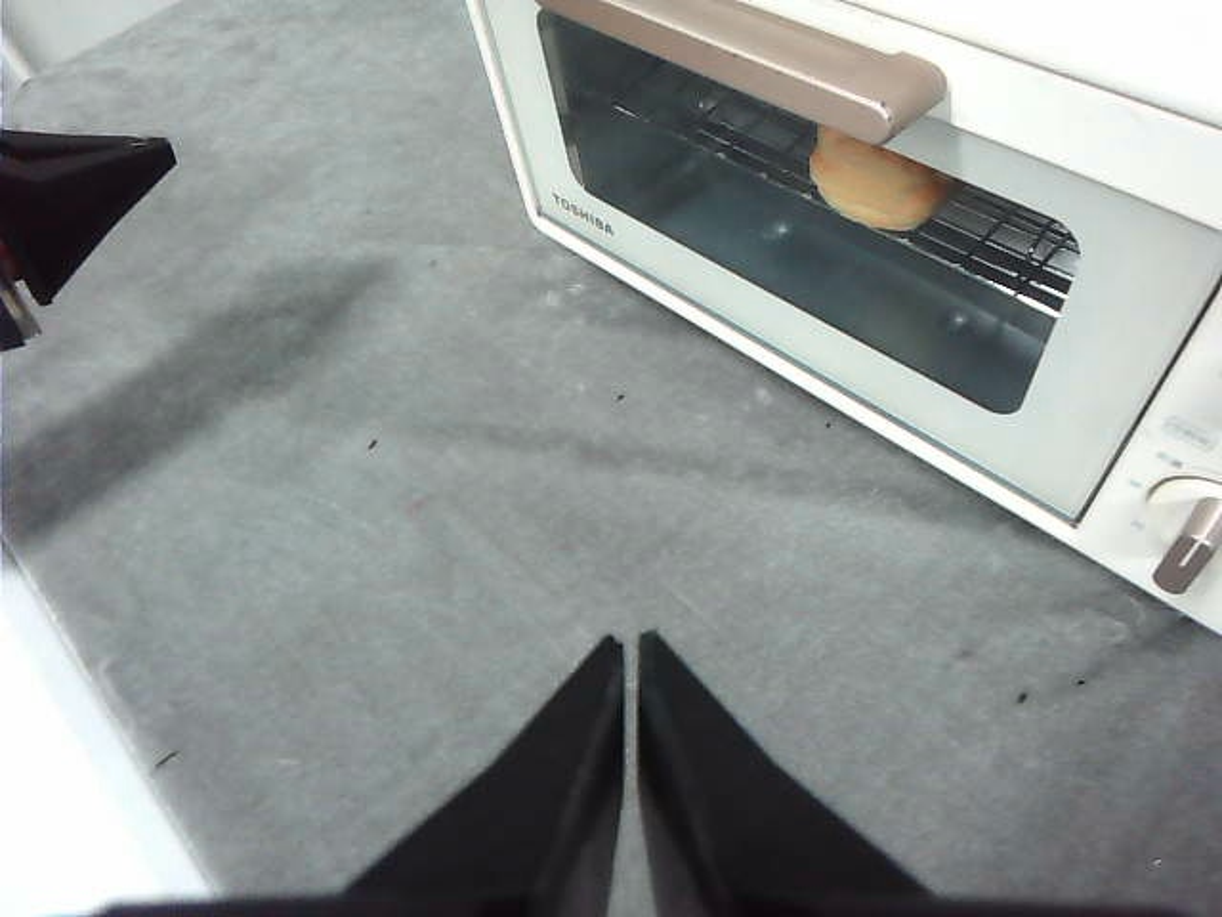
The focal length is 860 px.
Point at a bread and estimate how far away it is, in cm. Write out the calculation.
Pixel: (875, 186)
Endpoints: (810, 162), (935, 210)
Size in the image = √((935 - 810)² + (210 - 162)²) = 134 px
True size ≈ 4.6 cm
Depth = focal length · true size / size in the image = 860 · 4.6 / 134 = 29.5 cm
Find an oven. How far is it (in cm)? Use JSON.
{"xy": [1079, 190], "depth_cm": 22.3}
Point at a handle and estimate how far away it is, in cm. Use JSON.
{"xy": [842, 85], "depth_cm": 22.3}
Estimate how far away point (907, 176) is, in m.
0.291
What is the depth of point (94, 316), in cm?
49.7
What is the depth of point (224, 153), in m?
0.572
